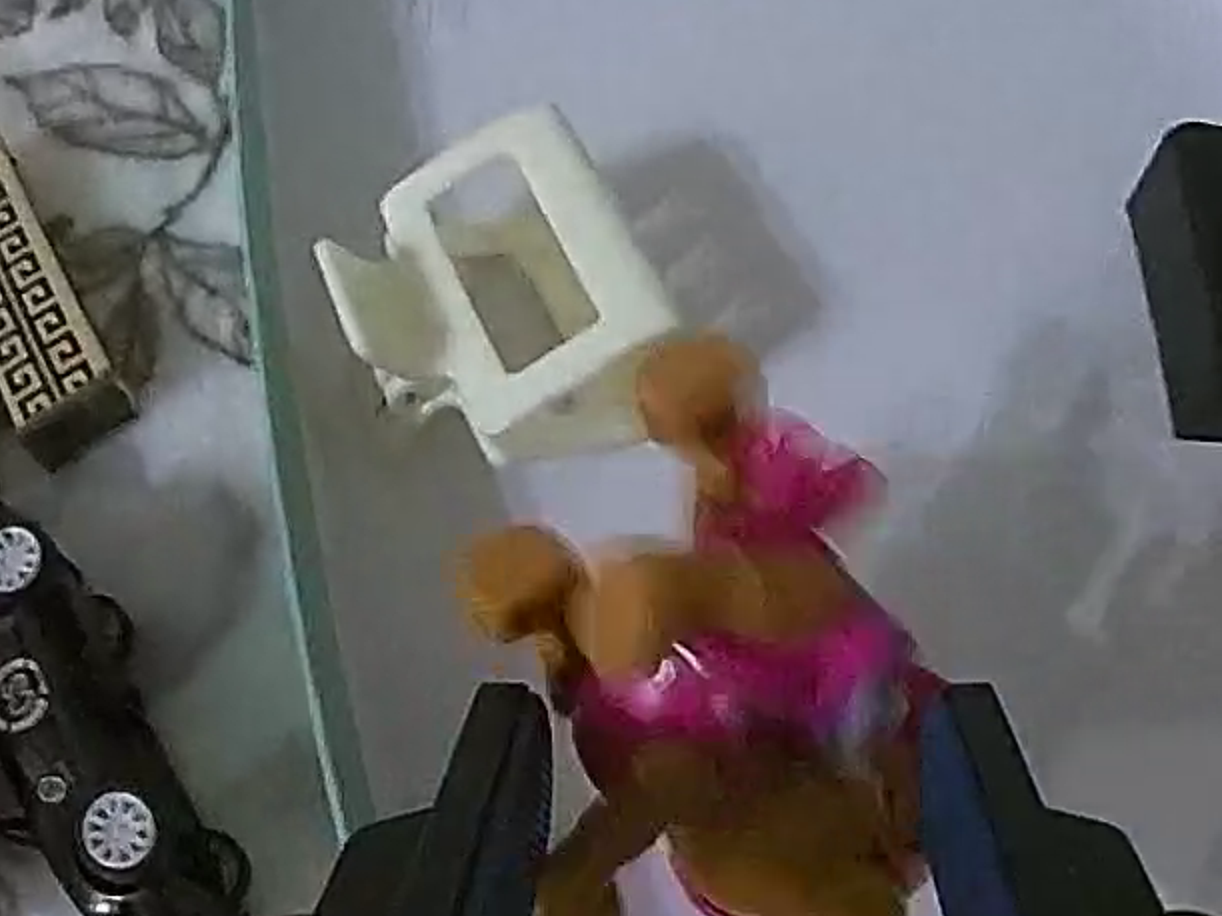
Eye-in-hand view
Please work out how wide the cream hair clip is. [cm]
4.3
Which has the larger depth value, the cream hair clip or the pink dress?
cream hair clip
